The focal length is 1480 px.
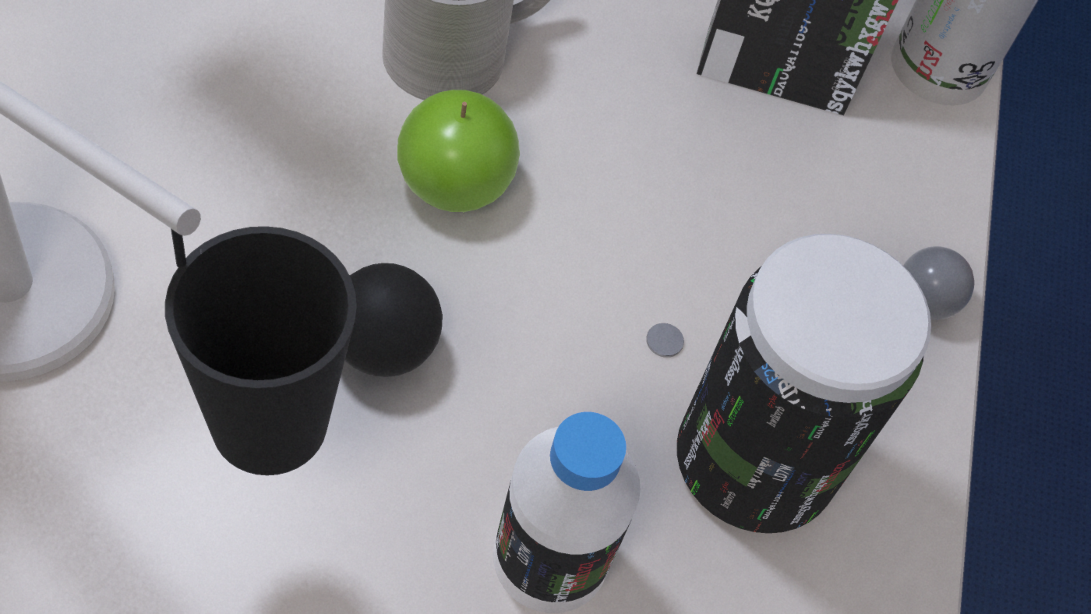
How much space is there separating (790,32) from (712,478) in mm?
276

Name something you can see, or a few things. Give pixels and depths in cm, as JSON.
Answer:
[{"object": "ball", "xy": [942, 280], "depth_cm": 78.4}, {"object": "jar", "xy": [802, 381], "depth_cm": 61.3}]

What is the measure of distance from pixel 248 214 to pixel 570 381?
0.195 meters

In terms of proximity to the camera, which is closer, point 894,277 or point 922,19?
point 894,277

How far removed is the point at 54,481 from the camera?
0.703 metres

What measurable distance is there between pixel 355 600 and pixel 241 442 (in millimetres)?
151

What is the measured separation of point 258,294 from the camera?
0.579 meters

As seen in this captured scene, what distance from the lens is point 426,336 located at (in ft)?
2.369

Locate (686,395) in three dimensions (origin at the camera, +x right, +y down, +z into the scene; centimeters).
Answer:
(7.3, 4.6, 77.1)

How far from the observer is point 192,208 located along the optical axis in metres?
0.506

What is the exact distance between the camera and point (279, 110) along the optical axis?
83.2cm

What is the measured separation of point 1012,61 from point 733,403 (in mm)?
1653

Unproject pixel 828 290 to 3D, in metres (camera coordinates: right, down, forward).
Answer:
(0.120, -0.007, 0.630)

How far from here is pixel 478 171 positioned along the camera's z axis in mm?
769

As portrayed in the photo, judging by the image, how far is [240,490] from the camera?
712 mm

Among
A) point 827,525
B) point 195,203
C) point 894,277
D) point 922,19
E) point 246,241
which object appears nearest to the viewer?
point 246,241

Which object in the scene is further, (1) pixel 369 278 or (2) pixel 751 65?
(2) pixel 751 65

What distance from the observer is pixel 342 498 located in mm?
717
